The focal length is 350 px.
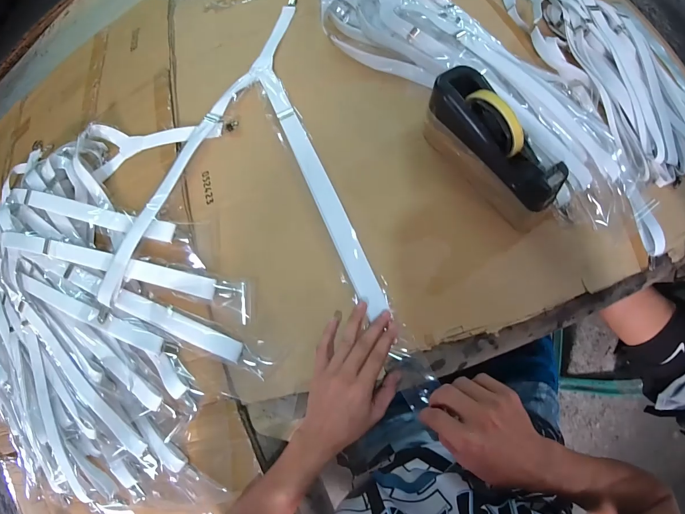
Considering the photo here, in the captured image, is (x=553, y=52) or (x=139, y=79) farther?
(x=139, y=79)

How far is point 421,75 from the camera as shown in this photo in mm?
455

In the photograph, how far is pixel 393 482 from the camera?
1.065 ft

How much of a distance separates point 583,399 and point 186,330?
1.284 meters

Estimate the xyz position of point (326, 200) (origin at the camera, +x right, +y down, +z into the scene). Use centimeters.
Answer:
(-2.0, -7.2, 44.4)

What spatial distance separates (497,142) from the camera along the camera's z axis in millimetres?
359

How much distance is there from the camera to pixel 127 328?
1.374ft

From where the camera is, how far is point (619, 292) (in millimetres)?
382

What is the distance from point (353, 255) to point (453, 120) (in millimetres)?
201

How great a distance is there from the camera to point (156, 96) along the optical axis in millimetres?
513

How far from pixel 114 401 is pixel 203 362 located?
164 millimetres

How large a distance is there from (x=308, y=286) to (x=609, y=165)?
461 millimetres

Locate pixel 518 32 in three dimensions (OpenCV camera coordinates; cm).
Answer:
(30.9, -41.4, 48.2)

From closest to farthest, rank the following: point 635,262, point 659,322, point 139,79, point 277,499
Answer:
point 277,499
point 635,262
point 659,322
point 139,79

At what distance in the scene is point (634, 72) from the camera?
1.251 feet

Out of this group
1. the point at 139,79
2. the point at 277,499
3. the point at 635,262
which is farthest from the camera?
the point at 139,79

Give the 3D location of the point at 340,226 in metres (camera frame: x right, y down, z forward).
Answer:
(-0.002, -0.037, 0.430)

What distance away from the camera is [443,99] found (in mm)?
368

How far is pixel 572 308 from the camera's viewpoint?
382 mm

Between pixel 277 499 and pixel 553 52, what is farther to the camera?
pixel 553 52

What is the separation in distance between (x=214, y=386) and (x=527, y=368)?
1.466 ft

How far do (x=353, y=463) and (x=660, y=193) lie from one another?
0.657m
